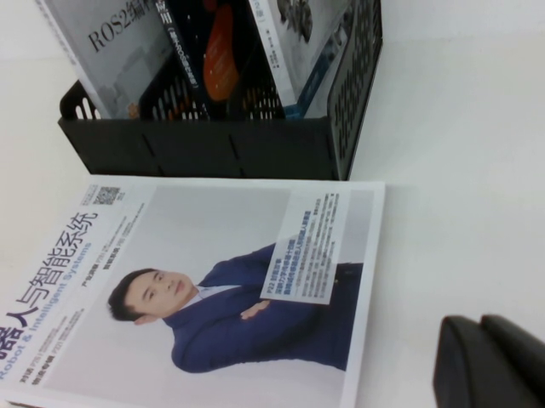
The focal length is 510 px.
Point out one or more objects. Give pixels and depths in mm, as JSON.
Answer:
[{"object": "table", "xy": [459, 186], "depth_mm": 432}, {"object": "book stand", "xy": [213, 148], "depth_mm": 437}]

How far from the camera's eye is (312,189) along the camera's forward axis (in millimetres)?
436

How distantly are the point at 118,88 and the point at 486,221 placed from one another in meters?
0.356

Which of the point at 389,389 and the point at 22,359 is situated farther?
the point at 22,359

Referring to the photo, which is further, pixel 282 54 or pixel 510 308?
pixel 282 54

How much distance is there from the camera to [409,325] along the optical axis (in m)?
0.356

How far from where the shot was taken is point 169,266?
0.411 metres

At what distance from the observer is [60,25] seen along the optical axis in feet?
1.433

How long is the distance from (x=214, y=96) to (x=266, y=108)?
53 mm

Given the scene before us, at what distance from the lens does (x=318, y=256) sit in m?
0.388

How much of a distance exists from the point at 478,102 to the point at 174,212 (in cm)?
30.7

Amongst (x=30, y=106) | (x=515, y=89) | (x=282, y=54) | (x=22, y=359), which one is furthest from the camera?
(x=30, y=106)

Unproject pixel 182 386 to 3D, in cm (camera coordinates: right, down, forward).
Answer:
(-5.7, 11.1, 33.8)

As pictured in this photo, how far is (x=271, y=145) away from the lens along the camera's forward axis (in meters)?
0.417

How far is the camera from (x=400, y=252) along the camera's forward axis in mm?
398

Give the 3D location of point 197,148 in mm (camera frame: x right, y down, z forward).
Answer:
(-63, -58, 441)

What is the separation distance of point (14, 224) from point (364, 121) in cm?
34.9

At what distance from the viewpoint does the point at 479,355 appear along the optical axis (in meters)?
0.095
